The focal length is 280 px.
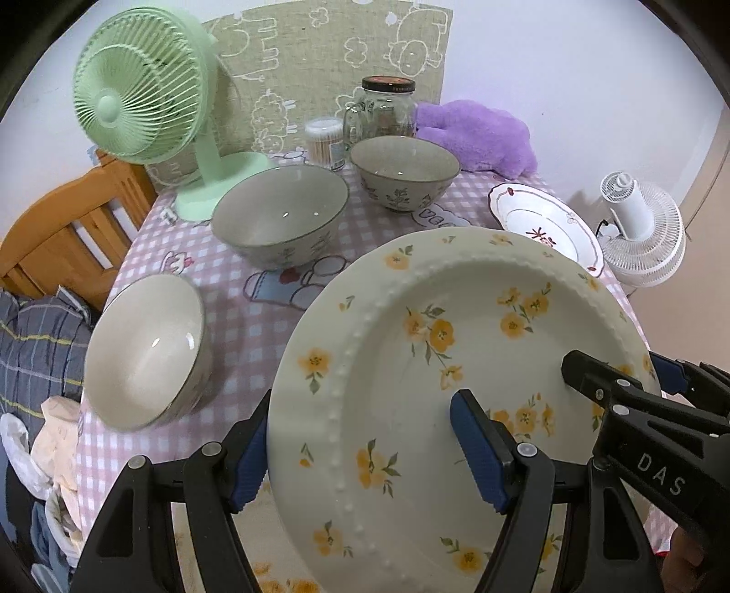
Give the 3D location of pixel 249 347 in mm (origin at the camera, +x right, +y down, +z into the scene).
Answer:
(-103, 25, 229)

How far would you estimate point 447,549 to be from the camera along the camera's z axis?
84mm

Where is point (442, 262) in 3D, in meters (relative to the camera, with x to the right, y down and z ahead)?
(0.036, -0.028, 0.131)

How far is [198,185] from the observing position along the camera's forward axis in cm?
33.5

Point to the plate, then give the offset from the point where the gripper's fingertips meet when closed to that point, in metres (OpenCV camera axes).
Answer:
[456, 347], offset (0.044, -0.021, 0.004)

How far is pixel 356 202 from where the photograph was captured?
0.33 m

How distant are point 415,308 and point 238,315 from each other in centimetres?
18.5

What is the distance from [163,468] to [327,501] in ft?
0.18

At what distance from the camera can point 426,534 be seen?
89mm

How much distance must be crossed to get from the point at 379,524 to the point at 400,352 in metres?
0.07

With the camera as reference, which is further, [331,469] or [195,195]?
[195,195]

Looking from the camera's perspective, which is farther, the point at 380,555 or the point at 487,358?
the point at 487,358

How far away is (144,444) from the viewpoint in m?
0.17

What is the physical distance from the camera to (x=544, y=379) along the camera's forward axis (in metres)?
0.13

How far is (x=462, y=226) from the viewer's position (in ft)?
1.04

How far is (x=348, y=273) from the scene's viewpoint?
126 millimetres

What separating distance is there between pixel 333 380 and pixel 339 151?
1.198 feet

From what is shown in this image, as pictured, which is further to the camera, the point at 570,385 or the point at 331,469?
the point at 570,385
